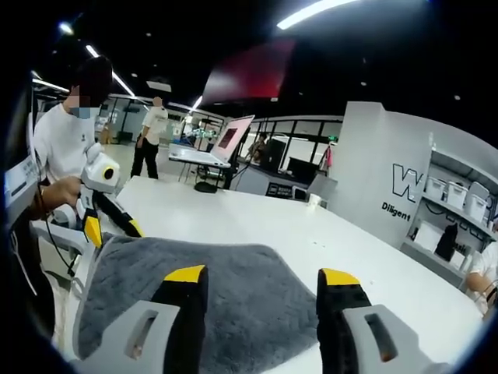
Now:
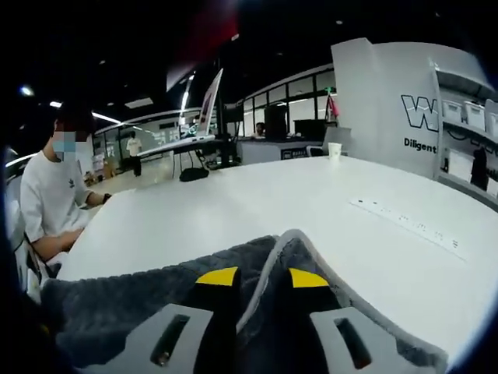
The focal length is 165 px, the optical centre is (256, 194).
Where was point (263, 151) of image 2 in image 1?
[253, 177]
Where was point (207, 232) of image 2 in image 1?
[223, 233]
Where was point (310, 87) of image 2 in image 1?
[315, 131]
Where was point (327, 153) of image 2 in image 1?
[307, 200]
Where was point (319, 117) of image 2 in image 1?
[314, 161]
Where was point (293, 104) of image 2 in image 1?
[295, 141]
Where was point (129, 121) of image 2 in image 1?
[142, 99]
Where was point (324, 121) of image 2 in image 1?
[317, 168]
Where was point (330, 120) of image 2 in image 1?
[322, 168]
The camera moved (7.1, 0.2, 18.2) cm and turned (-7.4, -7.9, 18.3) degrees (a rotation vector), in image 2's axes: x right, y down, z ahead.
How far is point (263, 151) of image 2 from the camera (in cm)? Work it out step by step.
Match in image 1: (253, 177)
Lens distortion: small
Without the rotation = (253, 177) rotated by (7.4, 7.9, -18.3) degrees = (267, 153)
Parallax in x = 267 - 263 = 4 px, too small to triangulate
Depth by eye ≈ 242.1 cm
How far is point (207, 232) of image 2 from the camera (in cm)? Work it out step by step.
Match in image 1: (223, 233)
Lens distortion: small
Without the rotation = (223, 233) rotated by (7.4, 7.9, -18.3) degrees = (256, 215)
Parallax in x = 256 - 207 = 49 px
Pixels from centre = 256 - 256 = 0 px
Depth = (focal length × move right - pixels from centre × move ahead) / parallax = (165 × 7.1 - 0 × 18.2) / 49 = (1171.5 - 0) / 49 = 1171.5 / 49 = 23.9 cm
